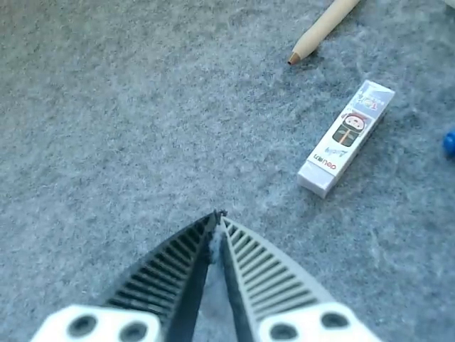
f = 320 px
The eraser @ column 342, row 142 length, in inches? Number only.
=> 2.3
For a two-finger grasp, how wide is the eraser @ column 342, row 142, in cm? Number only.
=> 1.6
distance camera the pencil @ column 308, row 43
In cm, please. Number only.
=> 18.6
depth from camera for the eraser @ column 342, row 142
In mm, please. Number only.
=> 148
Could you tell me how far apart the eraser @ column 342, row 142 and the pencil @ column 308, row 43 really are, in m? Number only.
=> 0.072
